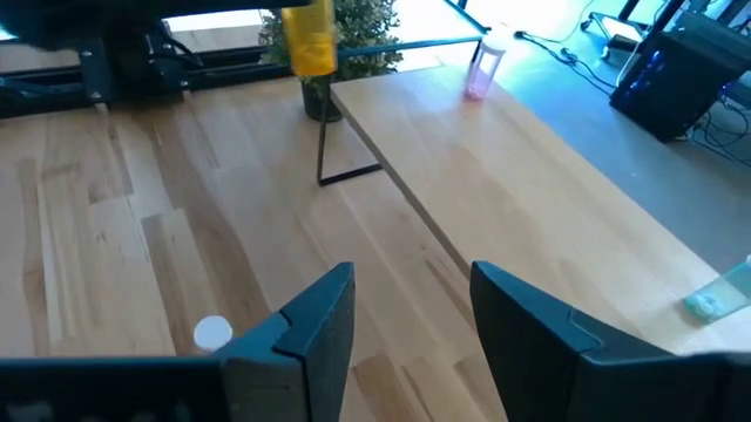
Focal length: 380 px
The distance from the fingertips to the white-capped bottle located at (212,334) is 25 cm.
